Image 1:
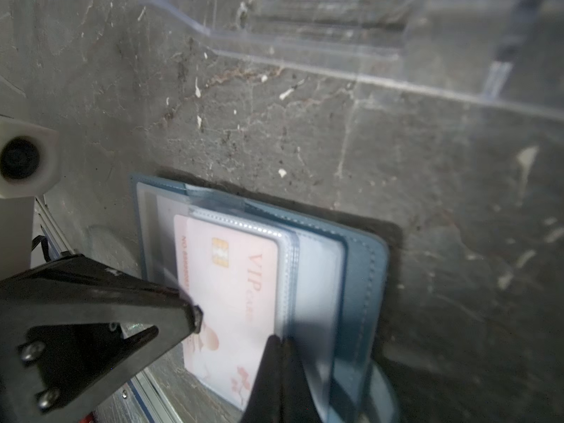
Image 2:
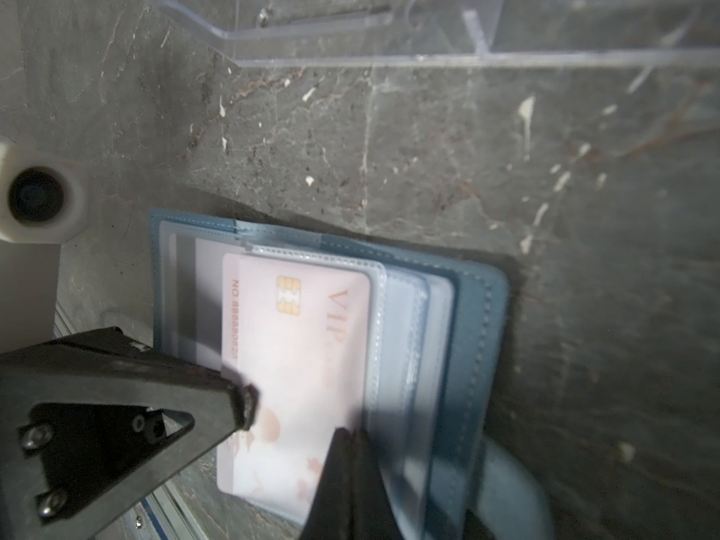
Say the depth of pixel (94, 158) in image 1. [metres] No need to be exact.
0.22 m.
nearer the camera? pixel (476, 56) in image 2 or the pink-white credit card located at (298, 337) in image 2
Pixel (476, 56) in image 2.
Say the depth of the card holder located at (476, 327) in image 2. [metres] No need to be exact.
0.07 m.
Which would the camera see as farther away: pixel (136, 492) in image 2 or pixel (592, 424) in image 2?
Pixel (136, 492) in image 2.
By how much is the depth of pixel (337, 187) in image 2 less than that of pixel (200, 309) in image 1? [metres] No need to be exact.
0.02 m.
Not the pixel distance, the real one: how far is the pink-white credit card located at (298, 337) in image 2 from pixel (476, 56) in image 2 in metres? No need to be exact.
0.08 m.
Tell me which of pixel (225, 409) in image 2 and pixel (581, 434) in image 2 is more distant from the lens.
Pixel (225, 409) in image 2.
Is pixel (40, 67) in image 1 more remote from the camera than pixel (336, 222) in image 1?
Yes.
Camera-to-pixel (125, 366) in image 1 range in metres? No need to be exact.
0.11 m.
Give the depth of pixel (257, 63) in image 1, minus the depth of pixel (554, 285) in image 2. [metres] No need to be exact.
0.02 m.
